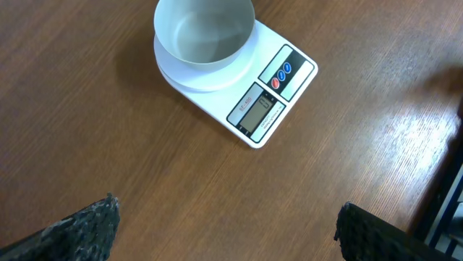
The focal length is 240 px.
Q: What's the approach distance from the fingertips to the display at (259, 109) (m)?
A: That'd be 0.232m.
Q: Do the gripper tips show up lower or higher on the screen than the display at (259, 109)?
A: In the image, the gripper tips appear lower than the display at (259, 109).
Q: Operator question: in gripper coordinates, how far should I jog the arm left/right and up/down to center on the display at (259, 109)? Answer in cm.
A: The gripper should go 3.8cm to the right and 4.4cm down.
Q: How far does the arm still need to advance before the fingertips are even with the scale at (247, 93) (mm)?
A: About 242mm along the axis.
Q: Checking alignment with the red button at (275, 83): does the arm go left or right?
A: Right!
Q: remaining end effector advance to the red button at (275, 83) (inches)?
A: Estimated 10.0in.
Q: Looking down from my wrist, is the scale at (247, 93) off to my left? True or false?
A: false
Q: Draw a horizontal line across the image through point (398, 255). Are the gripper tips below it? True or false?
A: False.
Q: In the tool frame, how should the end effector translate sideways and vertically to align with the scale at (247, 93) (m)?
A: To line the gripper up with the scale at (247, 93) in its own frame, it should move 0.021m to the right and 0.025m down.
